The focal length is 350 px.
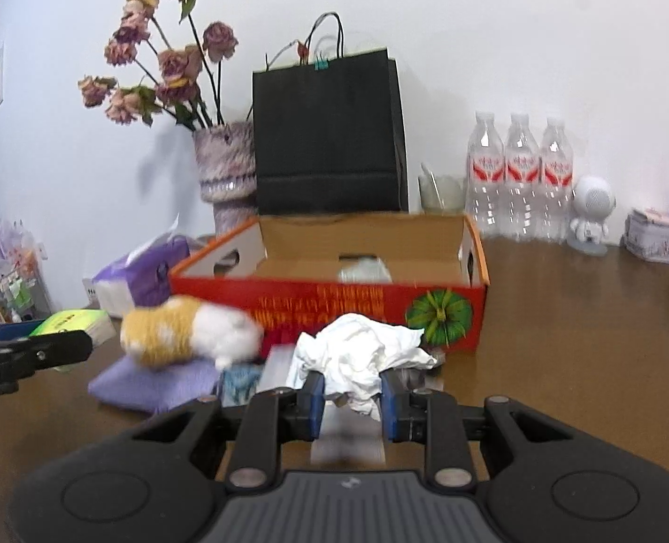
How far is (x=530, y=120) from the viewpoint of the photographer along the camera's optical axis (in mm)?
499

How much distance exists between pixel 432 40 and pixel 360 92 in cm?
18.9

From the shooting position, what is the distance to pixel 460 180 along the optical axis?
0.582 metres

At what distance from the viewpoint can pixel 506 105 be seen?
504 millimetres

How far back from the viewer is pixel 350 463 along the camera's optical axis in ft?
0.654

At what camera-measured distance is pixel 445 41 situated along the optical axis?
1.617 feet

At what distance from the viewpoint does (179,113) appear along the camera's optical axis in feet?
1.868

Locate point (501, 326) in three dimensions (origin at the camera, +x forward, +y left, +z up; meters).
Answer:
(0.324, -0.170, -0.055)

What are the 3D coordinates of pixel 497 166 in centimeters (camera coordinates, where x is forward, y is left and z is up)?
(50.6, -26.3, 17.5)

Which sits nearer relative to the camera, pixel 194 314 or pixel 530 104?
pixel 194 314

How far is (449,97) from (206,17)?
1.849ft

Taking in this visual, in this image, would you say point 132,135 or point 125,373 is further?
point 132,135

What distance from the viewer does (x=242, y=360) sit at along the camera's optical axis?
28.9 cm

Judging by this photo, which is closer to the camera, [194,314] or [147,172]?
[194,314]

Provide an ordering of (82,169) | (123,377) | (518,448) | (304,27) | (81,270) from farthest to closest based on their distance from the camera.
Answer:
(81,270) → (82,169) → (304,27) → (123,377) → (518,448)

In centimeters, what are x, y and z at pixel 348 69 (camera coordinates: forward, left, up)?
(47.9, -1.7, 31.8)

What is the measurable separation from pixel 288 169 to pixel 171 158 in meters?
0.404

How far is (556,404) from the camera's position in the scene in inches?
8.48

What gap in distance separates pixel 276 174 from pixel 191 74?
9.31 inches

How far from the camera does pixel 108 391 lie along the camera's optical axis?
262 millimetres

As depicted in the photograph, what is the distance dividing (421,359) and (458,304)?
0.142 meters

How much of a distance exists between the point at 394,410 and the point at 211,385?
216mm

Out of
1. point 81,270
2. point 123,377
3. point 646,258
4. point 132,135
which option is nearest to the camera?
point 123,377
